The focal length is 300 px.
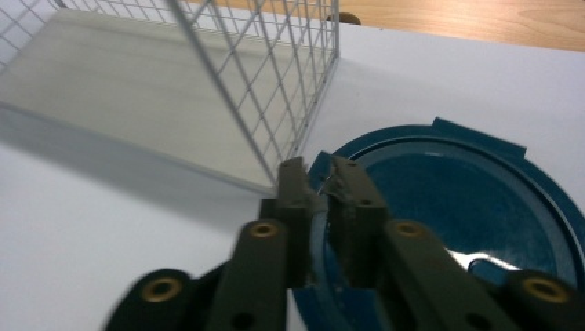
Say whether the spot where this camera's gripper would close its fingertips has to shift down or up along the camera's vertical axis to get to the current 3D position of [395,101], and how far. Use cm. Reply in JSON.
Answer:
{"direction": "up", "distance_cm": 6.5}

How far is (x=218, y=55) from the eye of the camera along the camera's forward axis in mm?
323

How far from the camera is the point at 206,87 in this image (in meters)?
0.31

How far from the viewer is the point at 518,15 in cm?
31.4

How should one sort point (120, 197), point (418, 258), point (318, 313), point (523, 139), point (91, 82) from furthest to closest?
point (91, 82) → point (120, 197) → point (523, 139) → point (318, 313) → point (418, 258)

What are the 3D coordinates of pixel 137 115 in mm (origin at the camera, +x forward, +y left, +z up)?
(304, 157, 51)

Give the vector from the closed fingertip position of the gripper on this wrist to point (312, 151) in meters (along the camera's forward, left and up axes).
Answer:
(0.153, -0.009, 0.019)

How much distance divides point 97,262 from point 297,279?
0.25 meters

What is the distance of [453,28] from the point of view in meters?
0.32

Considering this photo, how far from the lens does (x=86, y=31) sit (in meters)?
0.38

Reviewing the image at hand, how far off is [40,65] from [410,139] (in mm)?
436

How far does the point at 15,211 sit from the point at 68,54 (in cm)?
19.7

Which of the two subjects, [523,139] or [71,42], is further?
[71,42]

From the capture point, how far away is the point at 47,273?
260mm

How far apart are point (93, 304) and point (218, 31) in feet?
0.97

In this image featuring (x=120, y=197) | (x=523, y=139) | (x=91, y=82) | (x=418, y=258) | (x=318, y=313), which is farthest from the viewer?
(x=91, y=82)

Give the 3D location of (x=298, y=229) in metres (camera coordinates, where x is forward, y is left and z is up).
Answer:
(0.081, -0.002, -0.017)

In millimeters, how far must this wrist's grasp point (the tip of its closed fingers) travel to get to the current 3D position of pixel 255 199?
150

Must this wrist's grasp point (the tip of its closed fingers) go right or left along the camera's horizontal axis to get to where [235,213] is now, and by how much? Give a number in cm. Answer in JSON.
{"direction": "left", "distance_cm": 5.7}

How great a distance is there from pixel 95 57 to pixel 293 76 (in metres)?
0.25

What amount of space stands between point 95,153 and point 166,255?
0.14 m

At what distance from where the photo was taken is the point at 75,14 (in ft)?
1.32

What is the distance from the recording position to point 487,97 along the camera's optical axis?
0.26m

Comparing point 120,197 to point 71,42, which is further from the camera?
point 71,42

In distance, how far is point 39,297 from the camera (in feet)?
0.83

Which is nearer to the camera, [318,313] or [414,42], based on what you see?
[318,313]

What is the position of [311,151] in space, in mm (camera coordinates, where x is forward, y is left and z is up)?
(266, -17, 12)
